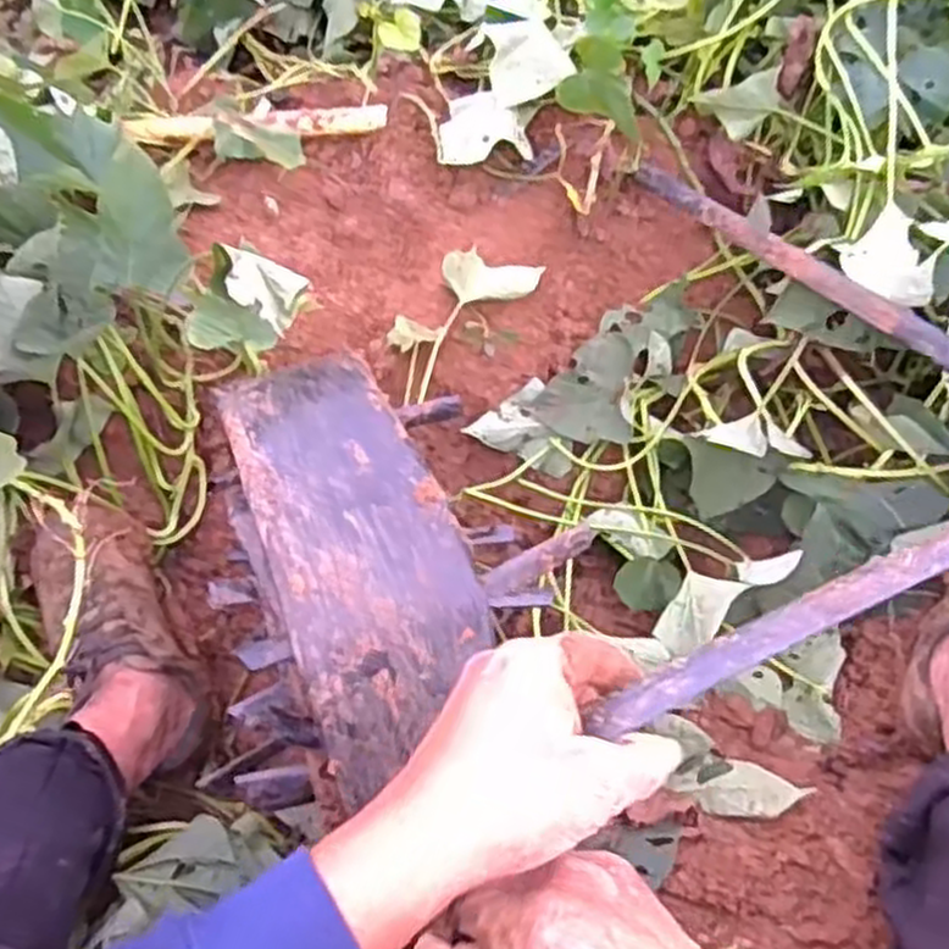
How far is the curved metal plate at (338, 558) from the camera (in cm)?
60.4
